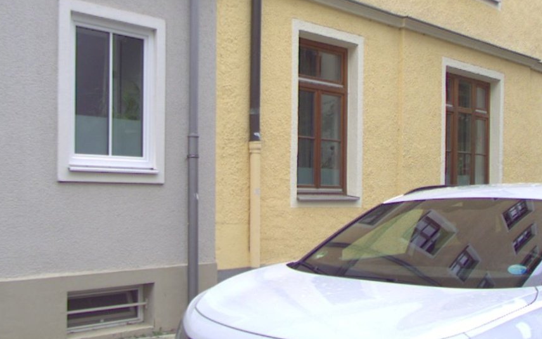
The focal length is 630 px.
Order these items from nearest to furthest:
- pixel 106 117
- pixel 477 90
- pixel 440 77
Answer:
1. pixel 106 117
2. pixel 440 77
3. pixel 477 90

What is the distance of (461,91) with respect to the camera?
11.7 m

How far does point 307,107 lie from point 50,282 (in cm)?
455

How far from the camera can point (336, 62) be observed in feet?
29.2

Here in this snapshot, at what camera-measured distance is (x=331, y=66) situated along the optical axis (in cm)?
895

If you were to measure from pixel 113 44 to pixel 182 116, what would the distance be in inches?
41.0

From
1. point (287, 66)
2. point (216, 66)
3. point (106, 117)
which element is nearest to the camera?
point (106, 117)

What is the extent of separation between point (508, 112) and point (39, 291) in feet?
29.2

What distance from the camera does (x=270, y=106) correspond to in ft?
24.4

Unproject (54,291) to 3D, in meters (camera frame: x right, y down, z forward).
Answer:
(-1.92, 1.03, 5.40)

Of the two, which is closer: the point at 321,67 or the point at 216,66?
the point at 216,66

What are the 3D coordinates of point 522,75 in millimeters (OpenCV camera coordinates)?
(4453, -1594, 11733)

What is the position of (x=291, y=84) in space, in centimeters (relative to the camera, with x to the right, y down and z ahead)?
(23, -97, 763)

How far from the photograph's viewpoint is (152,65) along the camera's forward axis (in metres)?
6.31

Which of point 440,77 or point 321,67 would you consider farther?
point 440,77

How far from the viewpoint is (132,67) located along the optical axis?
6649mm

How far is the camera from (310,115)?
28.8ft

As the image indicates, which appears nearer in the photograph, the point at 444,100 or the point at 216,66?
the point at 216,66

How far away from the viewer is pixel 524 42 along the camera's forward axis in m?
12.0

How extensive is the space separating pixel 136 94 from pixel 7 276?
7.55ft

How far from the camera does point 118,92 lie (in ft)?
22.2

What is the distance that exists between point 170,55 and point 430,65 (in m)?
4.71

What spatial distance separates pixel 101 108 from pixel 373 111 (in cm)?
410
